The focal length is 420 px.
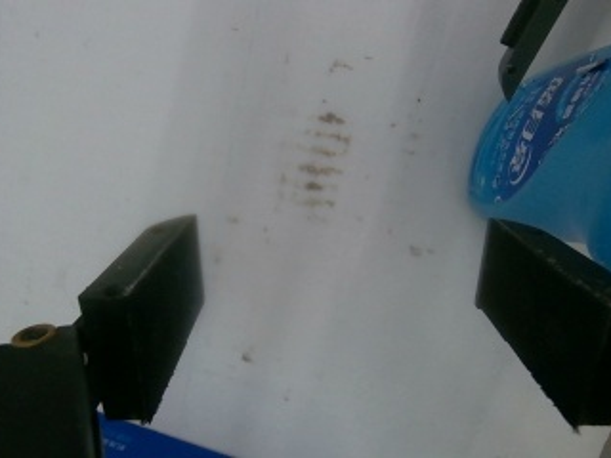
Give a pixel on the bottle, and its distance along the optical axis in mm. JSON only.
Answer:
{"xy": [602, 163], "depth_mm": 128}

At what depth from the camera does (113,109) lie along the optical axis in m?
0.285

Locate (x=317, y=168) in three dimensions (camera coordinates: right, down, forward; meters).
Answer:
(0.008, -0.040, 0.276)

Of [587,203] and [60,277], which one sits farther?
[60,277]

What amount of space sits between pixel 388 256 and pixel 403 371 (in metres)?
0.083

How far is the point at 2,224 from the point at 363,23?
298 millimetres

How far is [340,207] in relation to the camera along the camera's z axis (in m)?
0.278

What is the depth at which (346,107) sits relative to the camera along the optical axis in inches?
10.53

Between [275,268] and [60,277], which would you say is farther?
[60,277]

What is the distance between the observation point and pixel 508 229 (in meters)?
0.095

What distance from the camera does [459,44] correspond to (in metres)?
0.254

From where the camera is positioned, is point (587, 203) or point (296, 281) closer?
point (587, 203)

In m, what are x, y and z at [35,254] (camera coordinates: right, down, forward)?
(-0.205, 0.020, 0.310)

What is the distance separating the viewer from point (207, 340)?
1.001 ft

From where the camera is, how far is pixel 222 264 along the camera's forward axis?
0.965 ft

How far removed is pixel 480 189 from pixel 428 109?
0.063 metres

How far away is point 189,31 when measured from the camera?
0.270 m

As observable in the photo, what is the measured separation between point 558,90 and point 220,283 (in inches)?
9.01
